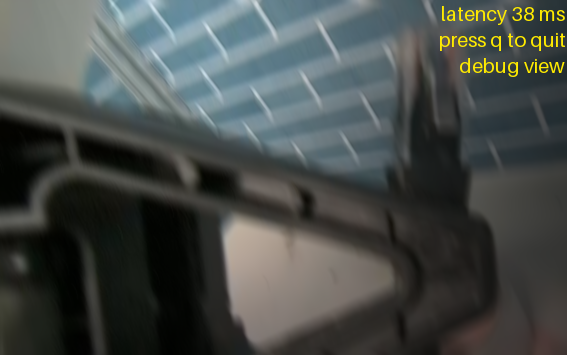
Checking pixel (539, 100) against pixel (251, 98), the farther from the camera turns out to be pixel (251, 98).
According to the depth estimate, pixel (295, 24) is 52.6cm from the camera.
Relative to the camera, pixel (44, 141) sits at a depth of 8.3cm.
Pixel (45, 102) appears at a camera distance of 7.6cm.
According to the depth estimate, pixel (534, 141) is 42.6cm from the camera.
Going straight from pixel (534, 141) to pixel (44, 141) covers 44.1cm.
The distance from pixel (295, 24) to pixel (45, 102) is 47.4cm.
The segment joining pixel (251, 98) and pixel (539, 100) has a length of 37.1cm.
